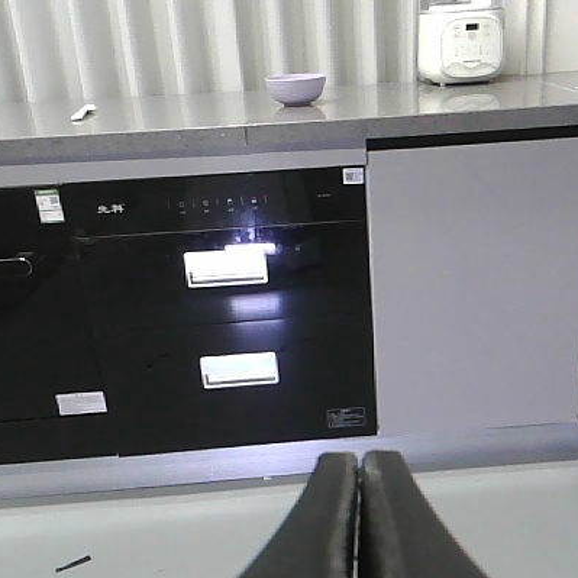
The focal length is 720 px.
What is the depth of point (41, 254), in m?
1.425
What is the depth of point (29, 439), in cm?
159.3
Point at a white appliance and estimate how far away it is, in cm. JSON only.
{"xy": [459, 32], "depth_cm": 169.3}
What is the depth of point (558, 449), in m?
1.709
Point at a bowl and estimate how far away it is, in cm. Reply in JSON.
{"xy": [293, 87], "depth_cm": 151.3}
